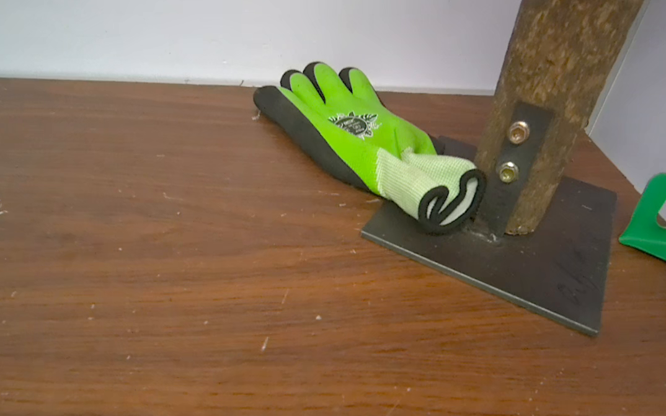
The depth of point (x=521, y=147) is 9.8 in.
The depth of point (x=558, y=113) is 9.2 in.
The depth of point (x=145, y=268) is 9.5 in.
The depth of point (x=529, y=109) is 9.4 in.
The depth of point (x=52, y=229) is 10.4 in.
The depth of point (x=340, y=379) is 7.5 in.
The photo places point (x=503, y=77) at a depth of 9.7 in.
